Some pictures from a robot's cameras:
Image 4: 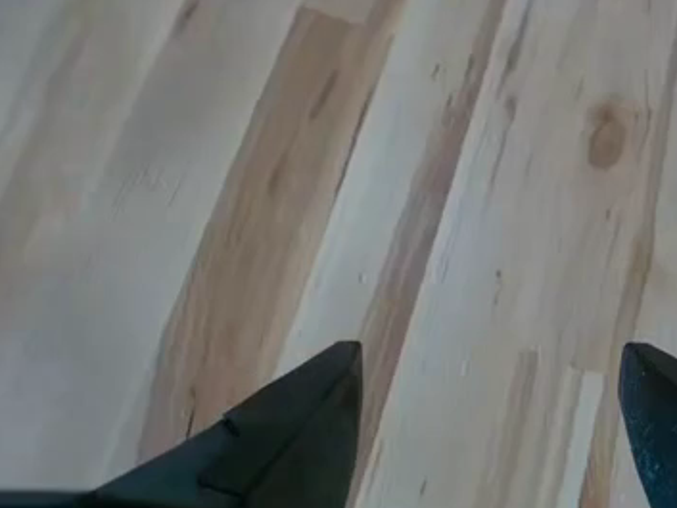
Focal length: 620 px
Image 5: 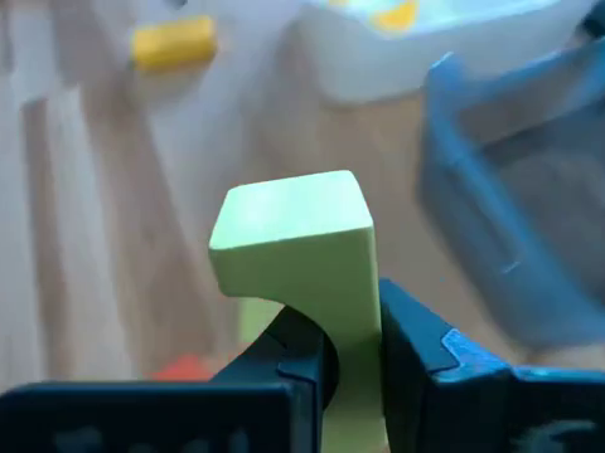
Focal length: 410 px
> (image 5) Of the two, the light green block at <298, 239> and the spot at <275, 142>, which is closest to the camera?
The light green block at <298, 239>
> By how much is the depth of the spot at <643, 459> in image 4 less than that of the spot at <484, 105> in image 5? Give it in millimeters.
140 mm
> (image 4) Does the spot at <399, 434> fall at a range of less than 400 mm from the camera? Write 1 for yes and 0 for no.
1
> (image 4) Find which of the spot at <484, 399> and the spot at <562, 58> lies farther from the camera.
The spot at <562, 58>
